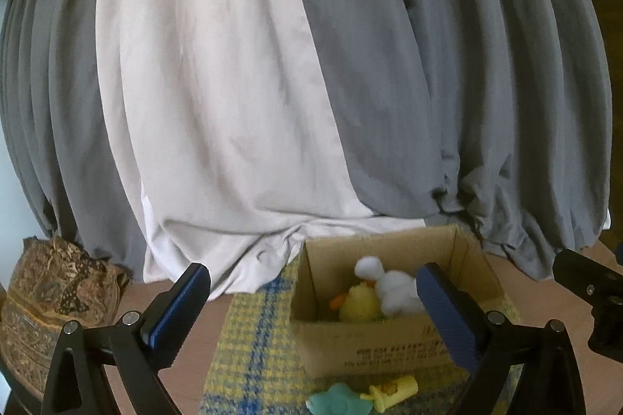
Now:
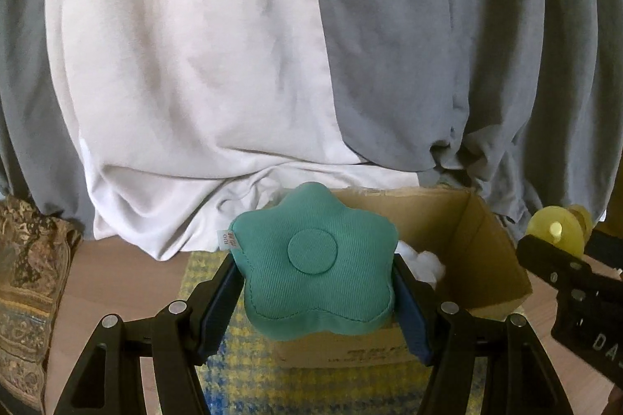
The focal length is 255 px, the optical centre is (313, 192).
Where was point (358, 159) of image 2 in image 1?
[372, 212]
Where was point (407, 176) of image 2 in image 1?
[414, 222]
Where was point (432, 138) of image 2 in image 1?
[428, 187]
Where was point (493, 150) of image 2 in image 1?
[481, 189]
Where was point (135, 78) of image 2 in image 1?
[190, 155]
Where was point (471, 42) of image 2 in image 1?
[455, 96]
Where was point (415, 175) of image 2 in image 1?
[422, 220]
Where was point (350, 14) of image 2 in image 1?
[350, 95]
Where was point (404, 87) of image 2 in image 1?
[399, 149]
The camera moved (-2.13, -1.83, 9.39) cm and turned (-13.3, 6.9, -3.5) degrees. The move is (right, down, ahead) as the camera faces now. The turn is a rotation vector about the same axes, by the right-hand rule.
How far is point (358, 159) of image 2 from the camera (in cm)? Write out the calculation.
Match in image 1: (372, 212)
Lens distortion: small
Corrected for the turn = (372, 212) rotated by (13.3, -6.9, 3.5) degrees = (341, 155)
Shift in x = 341 - 358 = -17 px
Pixels from centre = 341 - 313 = 28 px
Depth = (focal length * move right - pixels from centre * move ahead) / shift = (255 * (-2.13) - 28 * 9.39) / (-17) = (-543.15 - 262.92) / (-17) = -806.07 / (-17) = 47.4 cm
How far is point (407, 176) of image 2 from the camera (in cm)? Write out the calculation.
Match in image 1: (414, 222)
Lens distortion: too large to triangulate
Depth by eye ≈ 47.1 cm
